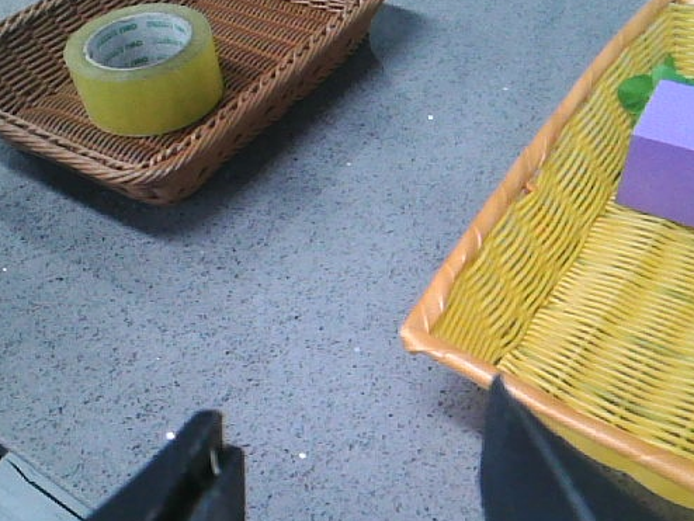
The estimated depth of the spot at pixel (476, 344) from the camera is 35.5 cm.
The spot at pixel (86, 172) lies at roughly 43.0 cm from the camera.
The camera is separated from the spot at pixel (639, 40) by 48.6 cm.
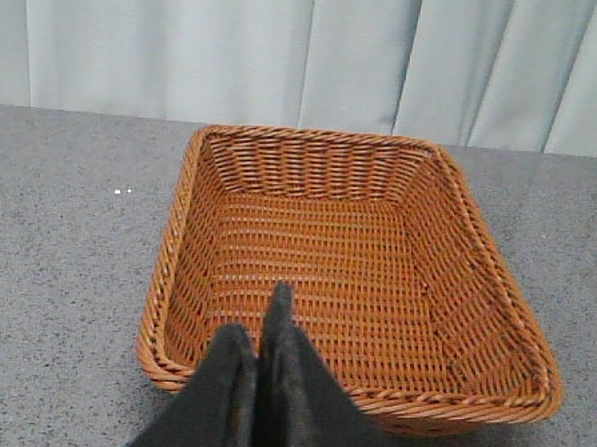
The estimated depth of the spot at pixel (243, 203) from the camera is 61.5 cm.
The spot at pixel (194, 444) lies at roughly 7.6 cm from the camera.
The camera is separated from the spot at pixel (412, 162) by 63.0 cm.
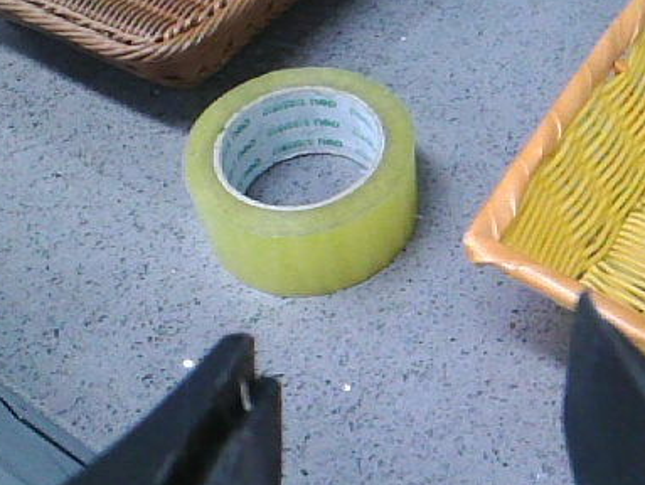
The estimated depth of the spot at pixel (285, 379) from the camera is 37.7 cm.
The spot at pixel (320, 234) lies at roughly 36.5 cm from the camera.
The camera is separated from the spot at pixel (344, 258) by 38.2 cm.
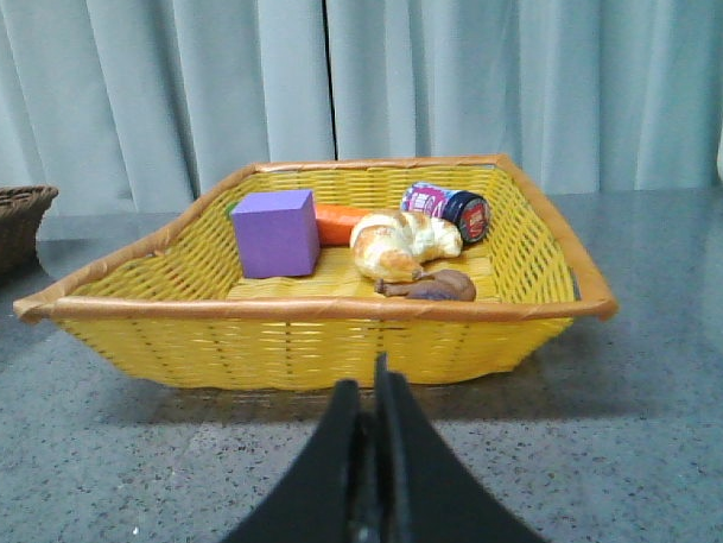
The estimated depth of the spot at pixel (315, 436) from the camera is 9.0 cm.
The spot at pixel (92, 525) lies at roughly 25.1 cm from the camera.
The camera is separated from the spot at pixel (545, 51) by 69.1 cm.
